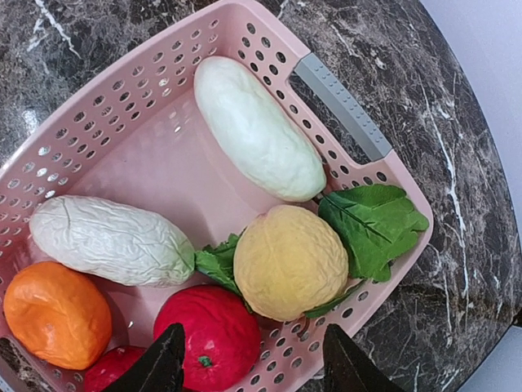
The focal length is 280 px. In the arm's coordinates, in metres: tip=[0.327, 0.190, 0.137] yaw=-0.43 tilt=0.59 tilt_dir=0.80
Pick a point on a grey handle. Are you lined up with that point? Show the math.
Grey handle: pixel (342, 104)
Going straight down, the gripper lands at: (226, 286)
Gap right in the image ≈ 0.063 m
Gap up in the image ≈ 0.112 m
Image right, in the arm's axes = (cos(yaw), sin(yaw)) = (cos(-0.43), sin(-0.43)) = (0.909, -0.417)
Image up, in the arm's axes = (-sin(yaw), cos(yaw)) = (0.417, 0.909)
Move = gap right × image right + gap up × image up = 0.063 × (0.909, -0.417) + 0.112 × (0.417, 0.909) = (0.104, 0.076) m
New position = tip + move = (0.327, 0.190) + (0.104, 0.076) = (0.431, 0.266) m
Length of the move = √(0.104² + 0.076²) = 0.129 m
Lined up (within 0.02 m)? 0.129 ≥ 0.02, so no
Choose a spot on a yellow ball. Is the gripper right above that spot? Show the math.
Yellow ball: pixel (289, 262)
Going straight down, the gripper lands at: (226, 286)
Gap right in the image ≈ 0.031 m
Gap up in the image ≈ 0.021 m
Image right, in the arm's axes = (cos(yaw), sin(yaw)) = (cos(-0.43), sin(-0.43)) = (0.909, -0.417)
Image up, in the arm's axes = (-sin(yaw), cos(yaw)) = (0.417, 0.909)
Move = gap right × image right + gap up × image up = 0.031 × (0.909, -0.417) + 0.021 × (0.417, 0.909) = (0.037, 0.006) m
New position = tip + move = (0.327, 0.190) + (0.037, 0.006) = (0.364, 0.196) m
Length of the move = √(0.037² + 0.006²) = 0.037 m
Lined up (within 0.02 m)? 0.037 ≥ 0.02, so no
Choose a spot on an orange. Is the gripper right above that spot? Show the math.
Orange: pixel (55, 314)
Going straight down, the gripper lands at: (226, 286)
Gap right in the image ≈ -0.114 m
Gap up in the image ≈ -0.018 m
Image right, in the arm's axes = (cos(yaw), sin(yaw)) = (cos(-0.43), sin(-0.43)) = (0.909, -0.417)
Image up, in the arm's axes = (-sin(yaw), cos(yaw)) = (0.417, 0.909)
Move = gap right × image right + gap up × image up = -0.114 × (0.909, -0.417) + (-0.018) × (0.417, 0.909) = (-0.111, 0.031) m
New position = tip + move = (0.327, 0.190) + (-0.111, 0.031) = (0.216, 0.221) m
Length of the move = √((-0.111)² + 0.031²) = 0.115 m
Lined up (within 0.02 m)? 0.115 ≥ 0.02, so no
